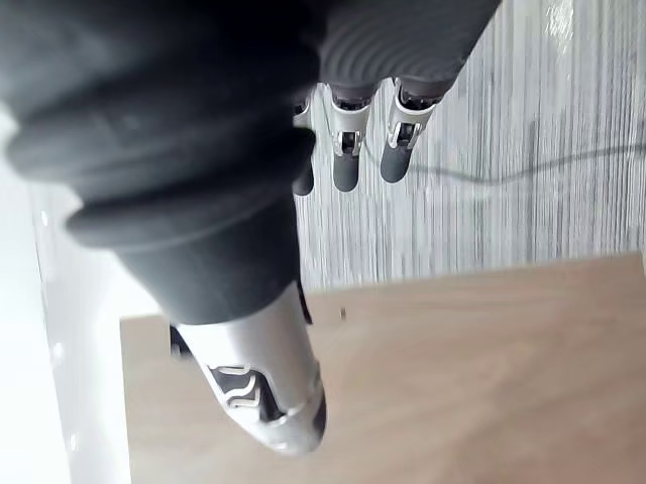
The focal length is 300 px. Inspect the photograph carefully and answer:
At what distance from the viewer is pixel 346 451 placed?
33.5 centimetres

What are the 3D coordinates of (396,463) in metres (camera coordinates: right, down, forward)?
(0.094, 0.238, 0.348)

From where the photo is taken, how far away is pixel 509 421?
0.395 m

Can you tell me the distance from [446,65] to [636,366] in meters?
0.652

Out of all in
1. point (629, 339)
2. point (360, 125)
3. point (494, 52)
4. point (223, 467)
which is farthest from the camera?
point (494, 52)

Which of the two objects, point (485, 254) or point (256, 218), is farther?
point (485, 254)

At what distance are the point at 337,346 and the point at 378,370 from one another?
0.057 metres

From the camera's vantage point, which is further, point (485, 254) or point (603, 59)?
point (485, 254)

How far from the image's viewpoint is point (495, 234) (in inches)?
33.95

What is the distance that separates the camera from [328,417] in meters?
0.334

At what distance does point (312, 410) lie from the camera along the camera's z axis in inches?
2.96

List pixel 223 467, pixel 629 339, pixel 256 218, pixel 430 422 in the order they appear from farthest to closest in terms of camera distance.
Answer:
pixel 629 339 → pixel 430 422 → pixel 223 467 → pixel 256 218

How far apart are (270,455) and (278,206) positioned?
330mm

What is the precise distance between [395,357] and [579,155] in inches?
25.24

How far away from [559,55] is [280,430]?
0.937 m

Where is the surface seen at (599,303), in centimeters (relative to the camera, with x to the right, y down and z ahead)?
(43.2, 7.5, 46.1)

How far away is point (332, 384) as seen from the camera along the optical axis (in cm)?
33.9

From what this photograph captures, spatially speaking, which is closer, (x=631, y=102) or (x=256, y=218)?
(x=256, y=218)

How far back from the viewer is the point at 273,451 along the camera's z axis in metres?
0.311

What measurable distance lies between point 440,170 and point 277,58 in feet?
3.620

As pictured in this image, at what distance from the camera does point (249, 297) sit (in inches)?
2.43

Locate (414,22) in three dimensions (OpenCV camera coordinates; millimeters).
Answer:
(21, -48, 63)

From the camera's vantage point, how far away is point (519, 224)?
79.3cm
